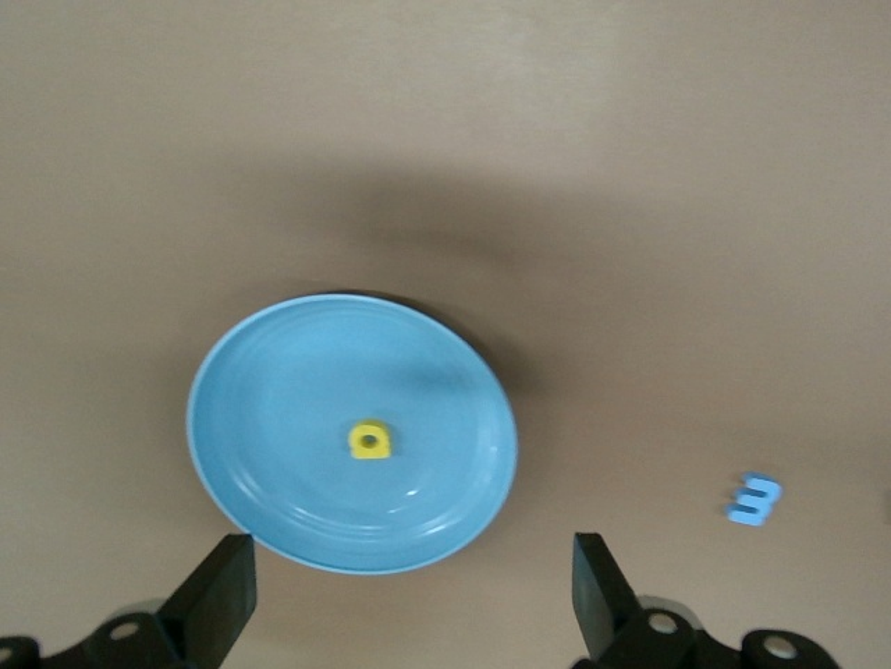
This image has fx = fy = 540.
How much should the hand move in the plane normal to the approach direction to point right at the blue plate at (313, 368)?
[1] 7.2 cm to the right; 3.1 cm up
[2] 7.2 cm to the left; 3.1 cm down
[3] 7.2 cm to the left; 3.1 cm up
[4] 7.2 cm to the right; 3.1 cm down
[3]
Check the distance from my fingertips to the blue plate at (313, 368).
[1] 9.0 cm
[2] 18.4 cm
[2]
